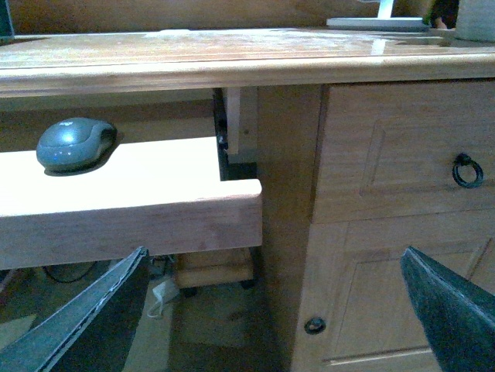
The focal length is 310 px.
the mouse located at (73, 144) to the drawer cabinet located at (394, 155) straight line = 0.360 meters
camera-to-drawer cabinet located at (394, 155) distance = 0.391 meters
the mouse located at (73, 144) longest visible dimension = 0.078 meters
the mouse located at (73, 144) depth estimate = 0.262 meters
